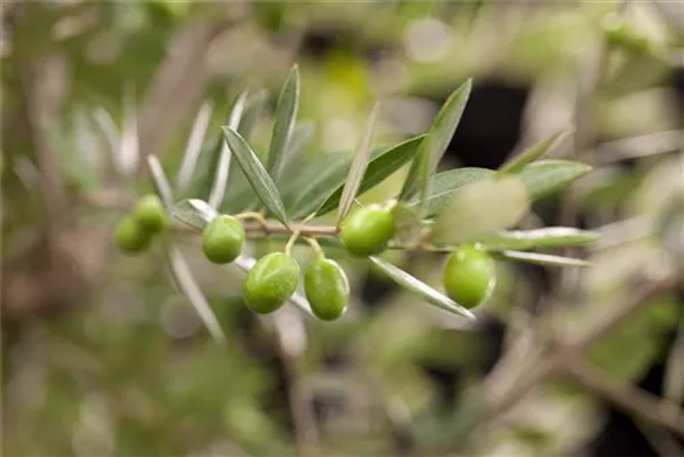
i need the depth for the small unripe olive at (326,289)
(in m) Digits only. 0.411
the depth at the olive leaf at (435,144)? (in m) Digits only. 0.411
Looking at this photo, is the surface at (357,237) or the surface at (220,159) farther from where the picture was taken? surface at (220,159)
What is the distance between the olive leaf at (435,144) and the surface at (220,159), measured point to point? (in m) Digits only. 0.112
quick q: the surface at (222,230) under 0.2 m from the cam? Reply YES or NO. NO
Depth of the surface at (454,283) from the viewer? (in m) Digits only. 0.410
